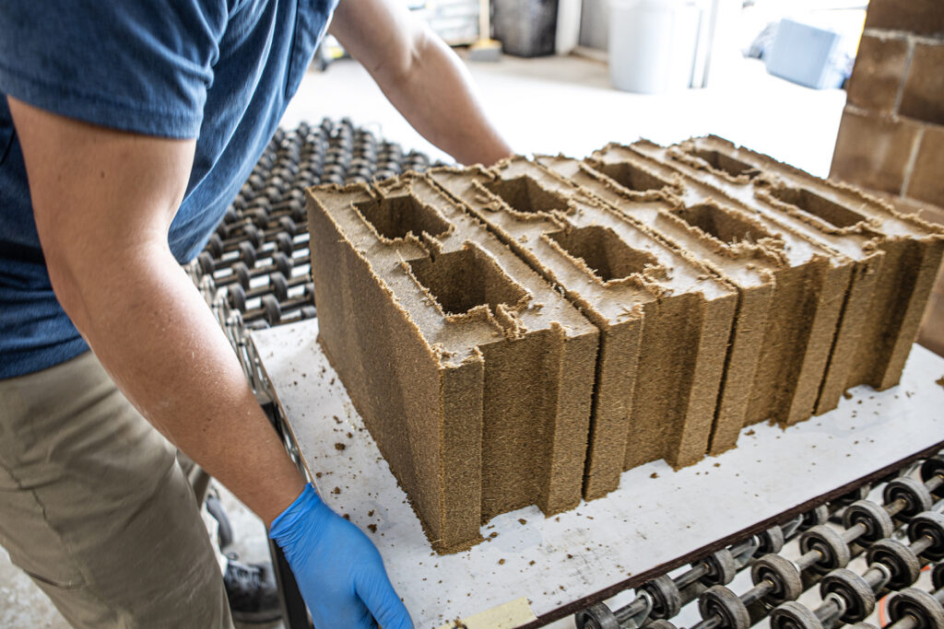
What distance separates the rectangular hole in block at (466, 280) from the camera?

About 0.947 m

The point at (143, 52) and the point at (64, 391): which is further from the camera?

The point at (64, 391)

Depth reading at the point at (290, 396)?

About 1.086 m

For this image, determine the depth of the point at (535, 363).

About 0.826 m

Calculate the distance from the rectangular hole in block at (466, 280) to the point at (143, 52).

About 0.380 m

